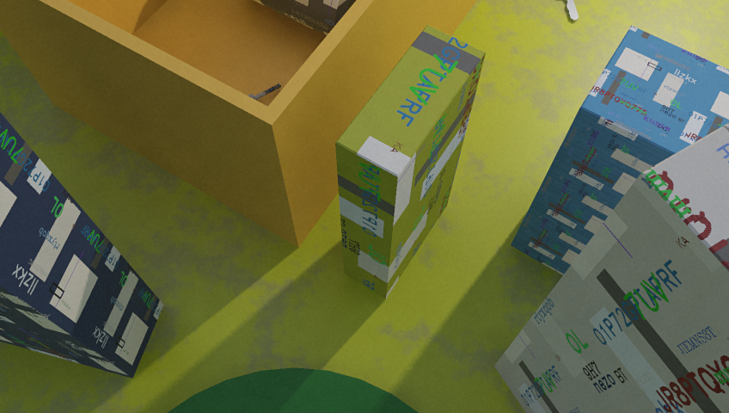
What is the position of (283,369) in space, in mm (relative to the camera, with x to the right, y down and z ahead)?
(-56, 113, 451)

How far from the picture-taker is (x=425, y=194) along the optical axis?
16.34 inches

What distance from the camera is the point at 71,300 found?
1.172 ft

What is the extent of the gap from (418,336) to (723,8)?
1.453 feet

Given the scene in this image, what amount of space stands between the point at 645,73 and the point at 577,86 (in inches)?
9.07

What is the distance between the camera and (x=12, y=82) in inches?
22.94

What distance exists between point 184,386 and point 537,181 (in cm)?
31.8

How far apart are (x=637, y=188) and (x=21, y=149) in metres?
0.254

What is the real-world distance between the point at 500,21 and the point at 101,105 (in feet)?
1.194

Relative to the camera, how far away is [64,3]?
0.399m

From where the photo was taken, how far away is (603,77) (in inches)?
14.01

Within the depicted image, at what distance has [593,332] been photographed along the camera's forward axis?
307mm

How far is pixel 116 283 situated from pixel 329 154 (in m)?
0.167

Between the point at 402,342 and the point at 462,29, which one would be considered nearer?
the point at 402,342

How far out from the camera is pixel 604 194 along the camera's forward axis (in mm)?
393

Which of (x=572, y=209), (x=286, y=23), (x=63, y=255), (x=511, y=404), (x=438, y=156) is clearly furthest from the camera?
(x=286, y=23)

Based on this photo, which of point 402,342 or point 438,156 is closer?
point 438,156

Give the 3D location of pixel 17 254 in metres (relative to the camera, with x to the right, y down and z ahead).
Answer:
(-0.160, 0.022, 0.301)

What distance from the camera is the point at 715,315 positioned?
22.1cm

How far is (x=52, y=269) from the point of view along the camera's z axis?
1.087ft

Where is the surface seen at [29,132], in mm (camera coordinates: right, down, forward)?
(-287, -63, 558)

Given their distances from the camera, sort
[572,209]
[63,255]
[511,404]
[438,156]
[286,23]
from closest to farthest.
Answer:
[63,255] < [438,156] < [572,209] < [511,404] < [286,23]
